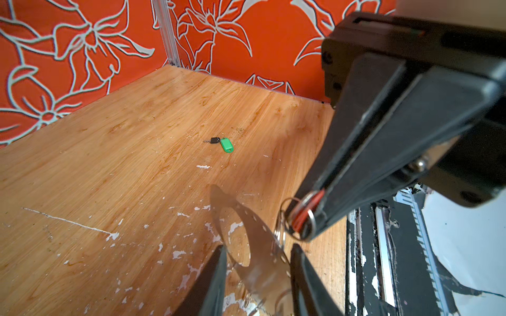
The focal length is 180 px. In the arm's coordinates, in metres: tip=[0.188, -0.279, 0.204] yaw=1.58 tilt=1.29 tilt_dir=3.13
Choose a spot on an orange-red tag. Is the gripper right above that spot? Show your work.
Orange-red tag: pixel (301, 216)
Spot straight below the gripper: (250, 312)
Gap right in the image: about 0.018 m
Gap up in the image: about 0.002 m
Image right, in the arm's axes = (cos(yaw), sin(yaw)) = (cos(1.58), sin(1.58)) = (-0.009, 1.000)
Image up, in the arm's axes = (-sin(yaw), cos(yaw)) = (-1.000, -0.009)
Move = gap right * image right + gap up * image up = 0.018 * (-0.009, 1.000) + 0.002 * (-1.000, -0.009) = (-0.002, 0.018) m
Goal = tip + move = (0.188, -0.279) + (-0.002, 0.018) = (0.186, -0.261) m
Distance to move = sqrt((-0.002)^2 + 0.018^2) = 0.018 m
Lined up (within 0.02 m)? 0.018 < 0.02, so yes
